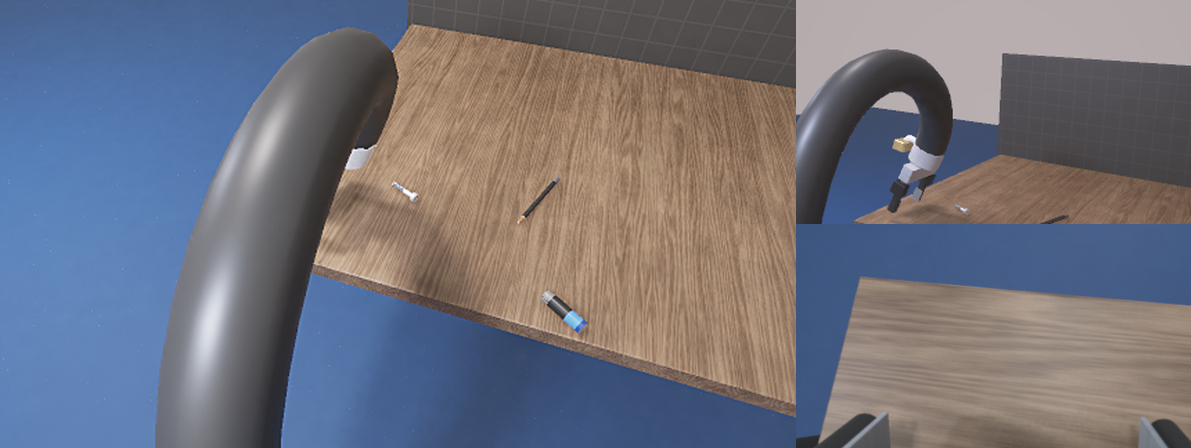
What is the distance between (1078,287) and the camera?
2.865 feet

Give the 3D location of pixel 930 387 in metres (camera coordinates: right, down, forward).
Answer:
(-0.029, 0.024, 0.156)

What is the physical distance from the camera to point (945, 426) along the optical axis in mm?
151

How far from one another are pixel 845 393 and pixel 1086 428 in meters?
0.114

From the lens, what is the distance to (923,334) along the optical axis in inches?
6.39

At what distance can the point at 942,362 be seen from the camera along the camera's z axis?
0.516 feet

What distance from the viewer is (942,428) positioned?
0.151 metres

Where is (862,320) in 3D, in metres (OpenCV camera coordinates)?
(-0.064, -0.008, 0.171)

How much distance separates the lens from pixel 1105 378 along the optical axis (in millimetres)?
140

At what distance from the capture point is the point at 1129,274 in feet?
2.787

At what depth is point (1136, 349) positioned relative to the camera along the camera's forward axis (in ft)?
0.456

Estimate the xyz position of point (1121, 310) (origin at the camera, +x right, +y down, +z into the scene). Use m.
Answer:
(0.060, -0.012, 0.144)

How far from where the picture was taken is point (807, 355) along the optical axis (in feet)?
3.297
